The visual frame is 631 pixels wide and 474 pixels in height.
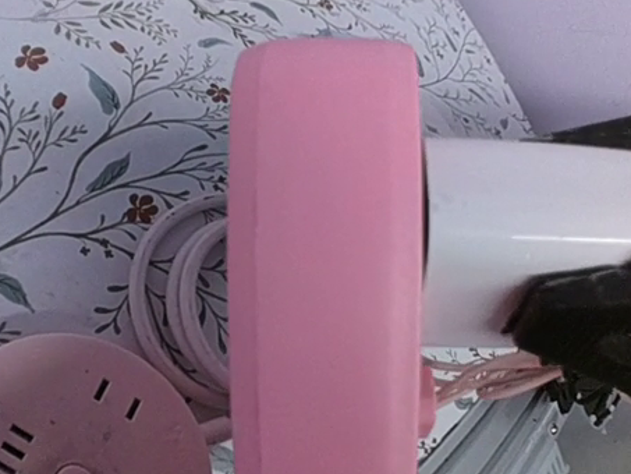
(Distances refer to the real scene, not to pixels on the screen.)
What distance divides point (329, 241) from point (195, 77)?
0.700ft

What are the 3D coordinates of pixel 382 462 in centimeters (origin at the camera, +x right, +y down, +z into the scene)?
(1.0, 3.4, 6.6)

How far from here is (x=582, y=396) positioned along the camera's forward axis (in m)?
0.391

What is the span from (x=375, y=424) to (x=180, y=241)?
6.37 inches

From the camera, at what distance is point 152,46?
238mm

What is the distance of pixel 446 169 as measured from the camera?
7.2 cm

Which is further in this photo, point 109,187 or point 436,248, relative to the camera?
point 109,187

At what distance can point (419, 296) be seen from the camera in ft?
0.226

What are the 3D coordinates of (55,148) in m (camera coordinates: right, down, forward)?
(-0.115, -0.040, 0.186)

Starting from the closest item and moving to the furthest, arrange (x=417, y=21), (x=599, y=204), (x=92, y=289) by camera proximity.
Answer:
(x=599, y=204) → (x=92, y=289) → (x=417, y=21)

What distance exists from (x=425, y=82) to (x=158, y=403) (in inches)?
14.21

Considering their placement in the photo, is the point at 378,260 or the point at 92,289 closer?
the point at 378,260

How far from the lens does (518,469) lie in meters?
0.299

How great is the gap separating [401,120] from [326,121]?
0.44 inches

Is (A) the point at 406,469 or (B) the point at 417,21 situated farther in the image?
(B) the point at 417,21

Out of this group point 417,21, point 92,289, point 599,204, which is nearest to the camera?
point 599,204

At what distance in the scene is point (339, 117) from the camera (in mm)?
69

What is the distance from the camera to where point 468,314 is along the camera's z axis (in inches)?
3.03

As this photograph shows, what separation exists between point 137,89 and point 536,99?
0.547 m

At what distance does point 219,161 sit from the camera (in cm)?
24.0

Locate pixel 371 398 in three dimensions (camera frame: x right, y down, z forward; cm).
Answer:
(0.8, 2.4, 6.7)

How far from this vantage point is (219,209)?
22.8cm

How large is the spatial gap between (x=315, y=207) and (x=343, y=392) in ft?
0.090
